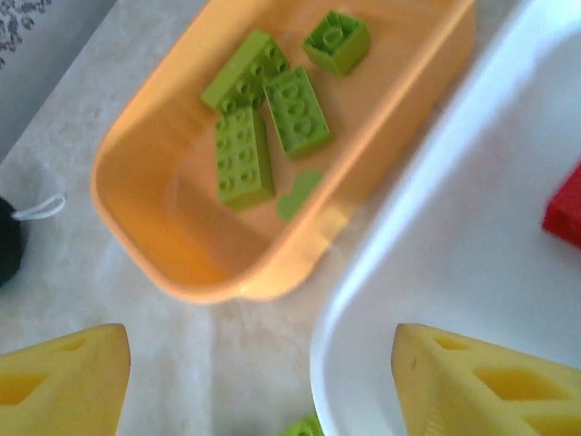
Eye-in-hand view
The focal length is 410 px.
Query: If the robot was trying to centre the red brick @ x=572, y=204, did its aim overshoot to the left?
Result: Yes
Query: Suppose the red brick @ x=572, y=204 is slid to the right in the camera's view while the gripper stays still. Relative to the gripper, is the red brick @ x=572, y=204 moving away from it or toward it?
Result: Away from it
